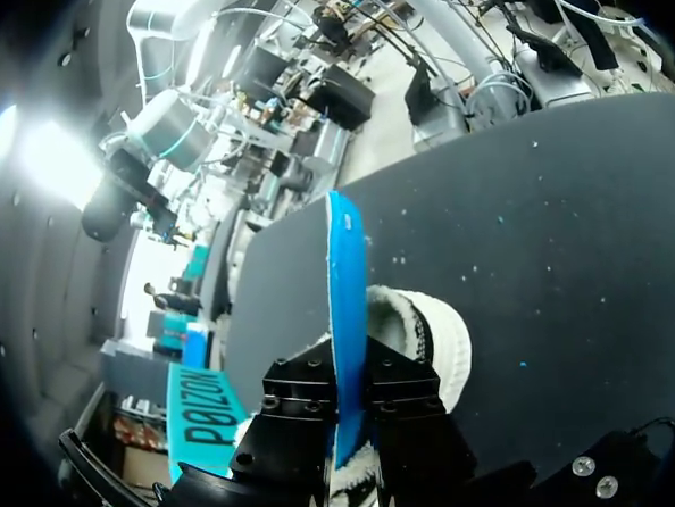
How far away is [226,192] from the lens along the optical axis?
376.3cm

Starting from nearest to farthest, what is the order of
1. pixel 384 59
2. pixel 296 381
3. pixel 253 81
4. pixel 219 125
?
pixel 296 381 → pixel 219 125 → pixel 253 81 → pixel 384 59

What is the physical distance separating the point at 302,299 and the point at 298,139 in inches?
72.80

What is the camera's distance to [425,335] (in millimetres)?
108

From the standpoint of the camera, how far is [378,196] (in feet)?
0.778

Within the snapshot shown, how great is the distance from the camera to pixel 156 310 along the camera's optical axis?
1.390 meters

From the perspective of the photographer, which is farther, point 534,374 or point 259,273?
point 259,273

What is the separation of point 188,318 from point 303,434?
196.2 cm

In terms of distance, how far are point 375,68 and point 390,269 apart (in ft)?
10.219

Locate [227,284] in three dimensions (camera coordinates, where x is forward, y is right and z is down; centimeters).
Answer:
(114.1, -56.6, 15.8)

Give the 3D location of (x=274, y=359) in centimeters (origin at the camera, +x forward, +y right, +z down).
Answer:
(32.1, -9.5, 15.5)

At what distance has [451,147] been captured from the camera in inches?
6.91

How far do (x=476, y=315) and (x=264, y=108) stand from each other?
2.847 meters

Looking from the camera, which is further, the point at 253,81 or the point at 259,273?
the point at 253,81

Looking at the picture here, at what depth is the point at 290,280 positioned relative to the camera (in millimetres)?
348

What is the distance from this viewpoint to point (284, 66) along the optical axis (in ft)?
5.264

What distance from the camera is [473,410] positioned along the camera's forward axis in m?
0.101
